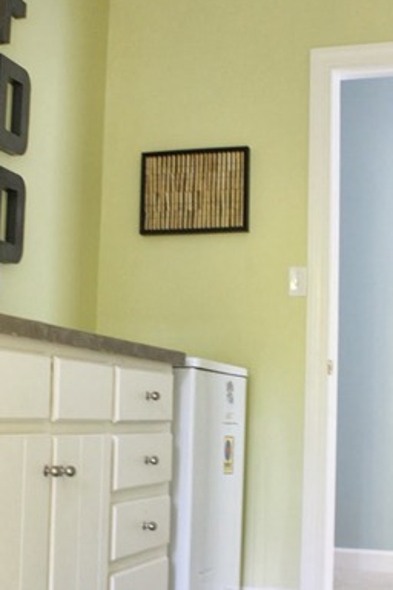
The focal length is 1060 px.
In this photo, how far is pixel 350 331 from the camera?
5.07 meters

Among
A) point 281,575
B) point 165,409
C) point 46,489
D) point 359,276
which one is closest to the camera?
point 46,489

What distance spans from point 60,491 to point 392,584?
260 centimetres

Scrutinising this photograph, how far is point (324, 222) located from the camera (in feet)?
12.1

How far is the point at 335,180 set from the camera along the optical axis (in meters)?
3.74

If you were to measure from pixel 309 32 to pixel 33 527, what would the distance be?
234 centimetres

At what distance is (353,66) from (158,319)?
112cm

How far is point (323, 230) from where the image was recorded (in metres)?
3.68

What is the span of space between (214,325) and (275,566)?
86 centimetres

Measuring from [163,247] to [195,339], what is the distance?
36 centimetres

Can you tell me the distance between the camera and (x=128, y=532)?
8.44 feet

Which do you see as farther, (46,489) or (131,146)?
(131,146)

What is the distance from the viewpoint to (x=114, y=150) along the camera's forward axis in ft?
13.0

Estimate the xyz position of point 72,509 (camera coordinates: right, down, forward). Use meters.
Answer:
(-0.26, 0.46, 2.24)

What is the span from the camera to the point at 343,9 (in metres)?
3.76

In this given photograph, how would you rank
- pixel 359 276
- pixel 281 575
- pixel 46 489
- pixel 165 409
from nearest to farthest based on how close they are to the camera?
1. pixel 46 489
2. pixel 165 409
3. pixel 281 575
4. pixel 359 276

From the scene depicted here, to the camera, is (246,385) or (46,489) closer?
(46,489)

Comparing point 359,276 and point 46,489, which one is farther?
point 359,276

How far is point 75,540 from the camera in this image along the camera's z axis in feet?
7.38

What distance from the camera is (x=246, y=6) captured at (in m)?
3.87

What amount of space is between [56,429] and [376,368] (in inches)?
120

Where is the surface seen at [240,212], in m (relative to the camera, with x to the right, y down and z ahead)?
(0.15, -0.29, 3.77)

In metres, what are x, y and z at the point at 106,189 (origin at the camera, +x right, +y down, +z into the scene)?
(-0.34, -0.40, 3.95)
